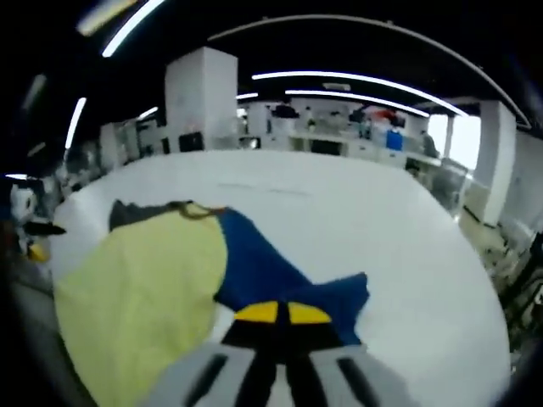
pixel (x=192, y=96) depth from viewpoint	2.145 m.
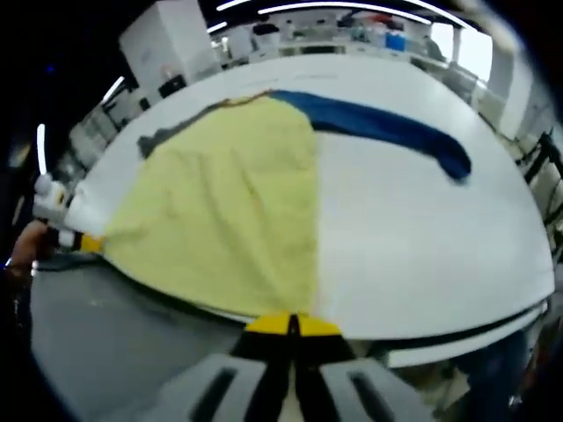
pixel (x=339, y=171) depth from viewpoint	0.182 m.
